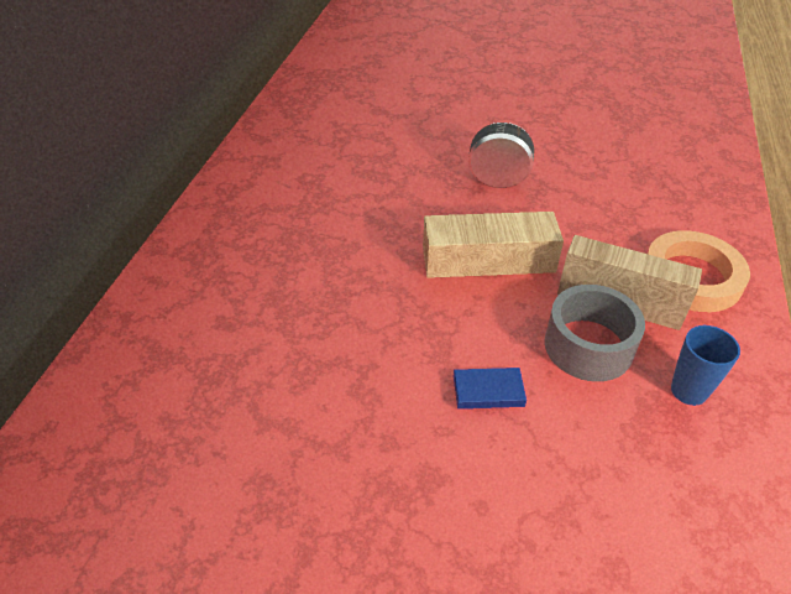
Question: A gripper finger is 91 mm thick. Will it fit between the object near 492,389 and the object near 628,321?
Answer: No

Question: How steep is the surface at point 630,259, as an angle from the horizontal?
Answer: Around 0°

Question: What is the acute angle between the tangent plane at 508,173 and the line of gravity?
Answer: Around 0°

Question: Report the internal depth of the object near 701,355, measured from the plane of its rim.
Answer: Around 69 mm

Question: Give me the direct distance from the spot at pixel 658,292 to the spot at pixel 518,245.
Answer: Around 159 mm

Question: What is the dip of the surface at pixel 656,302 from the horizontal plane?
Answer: Around 90°

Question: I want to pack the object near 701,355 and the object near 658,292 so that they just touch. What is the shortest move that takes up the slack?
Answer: Around 58 mm

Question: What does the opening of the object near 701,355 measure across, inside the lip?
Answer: Around 45 mm

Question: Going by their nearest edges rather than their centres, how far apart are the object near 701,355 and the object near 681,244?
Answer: Around 97 mm

